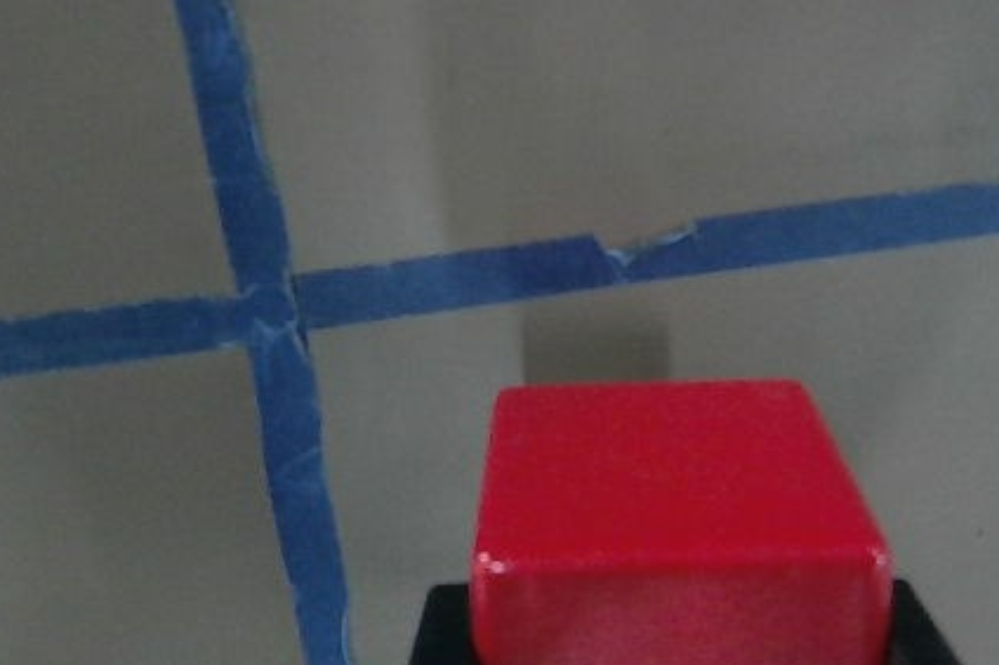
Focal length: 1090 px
Q: Current distance from fingertips to the red block located at <682, 569> in cm?
A: 4
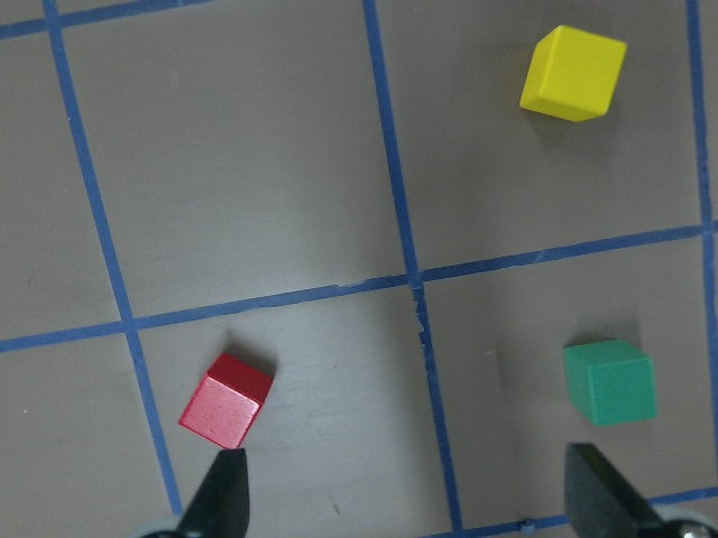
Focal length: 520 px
Q: Current distance from fingertips to the red block located at <226, 404> in cm?
A: 26
